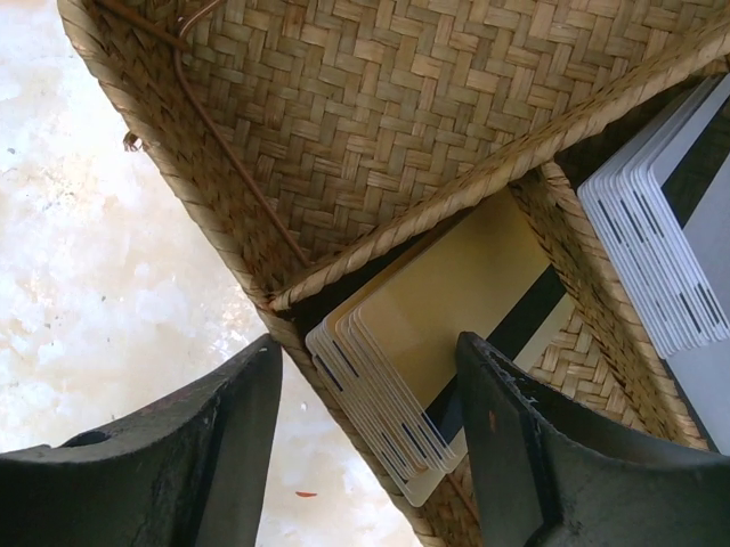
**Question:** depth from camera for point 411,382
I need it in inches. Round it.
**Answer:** It's 6 in away.

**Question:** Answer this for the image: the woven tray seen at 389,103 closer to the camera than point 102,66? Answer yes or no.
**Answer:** No.

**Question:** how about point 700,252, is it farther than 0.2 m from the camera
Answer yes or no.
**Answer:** No.

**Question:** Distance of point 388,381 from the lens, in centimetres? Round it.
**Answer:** Around 14 cm.

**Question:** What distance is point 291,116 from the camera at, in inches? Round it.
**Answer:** 7 in, roughly.

